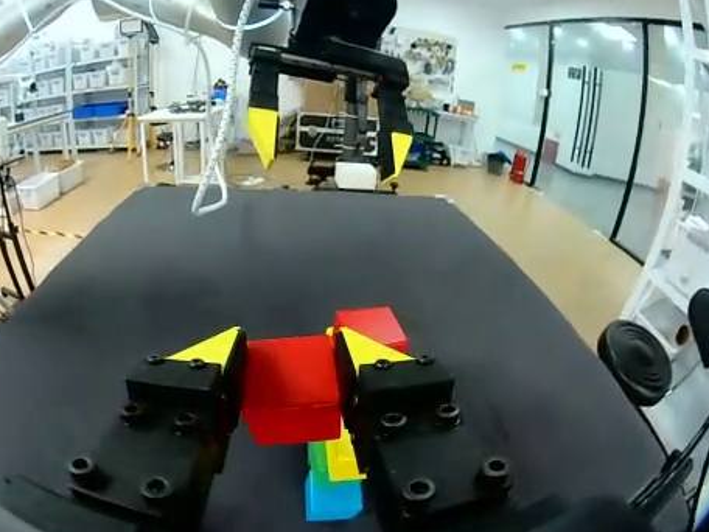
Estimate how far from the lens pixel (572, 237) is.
Close to 2.67 m.
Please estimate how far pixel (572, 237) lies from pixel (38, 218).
It comes to 4.71 m.
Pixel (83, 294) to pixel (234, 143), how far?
Approximately 3.87 m.
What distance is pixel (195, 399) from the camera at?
That's 0.06 m.
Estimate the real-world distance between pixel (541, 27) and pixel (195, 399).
Straight line: 5.11 m.
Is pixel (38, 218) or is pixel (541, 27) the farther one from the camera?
Pixel (541, 27) is more distant.
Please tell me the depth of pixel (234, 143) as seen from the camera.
Somewhere near 3.64 m.
